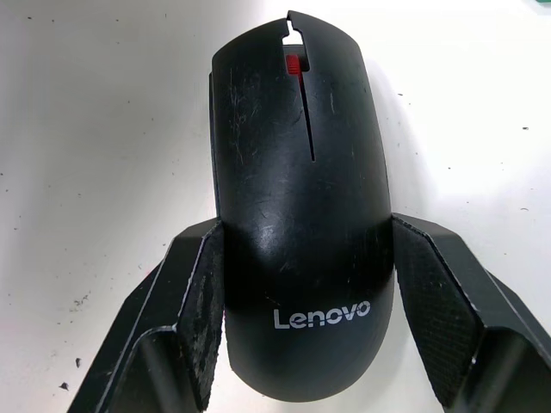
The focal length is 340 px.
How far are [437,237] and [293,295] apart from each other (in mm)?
36

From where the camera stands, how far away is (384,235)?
0.310ft

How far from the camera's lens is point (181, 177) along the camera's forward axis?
144 mm

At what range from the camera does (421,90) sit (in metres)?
0.146

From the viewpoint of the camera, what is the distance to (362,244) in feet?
0.291

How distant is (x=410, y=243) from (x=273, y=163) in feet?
0.134

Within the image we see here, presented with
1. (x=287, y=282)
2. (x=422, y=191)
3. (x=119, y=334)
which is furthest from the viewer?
(x=422, y=191)

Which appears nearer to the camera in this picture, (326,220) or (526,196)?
(326,220)

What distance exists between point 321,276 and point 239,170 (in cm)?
3.7

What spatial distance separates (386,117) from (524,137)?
6.2 centimetres

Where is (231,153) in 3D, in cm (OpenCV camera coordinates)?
(-1.3, -1.5, 9.9)

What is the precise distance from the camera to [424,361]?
0.077m

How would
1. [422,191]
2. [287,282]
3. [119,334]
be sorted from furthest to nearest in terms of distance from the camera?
[422,191] > [287,282] > [119,334]

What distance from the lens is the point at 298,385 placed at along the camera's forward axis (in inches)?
3.48

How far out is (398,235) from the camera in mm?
92

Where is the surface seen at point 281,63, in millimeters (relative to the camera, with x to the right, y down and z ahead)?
(2, -42, 100)

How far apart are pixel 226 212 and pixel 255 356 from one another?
0.040m

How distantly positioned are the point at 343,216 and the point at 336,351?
3.5cm

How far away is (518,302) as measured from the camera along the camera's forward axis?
6.0 centimetres

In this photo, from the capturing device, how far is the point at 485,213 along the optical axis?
143 mm

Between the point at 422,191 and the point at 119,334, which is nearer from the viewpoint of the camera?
the point at 119,334

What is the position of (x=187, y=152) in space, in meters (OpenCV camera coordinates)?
(-0.038, -0.022, 0.145)
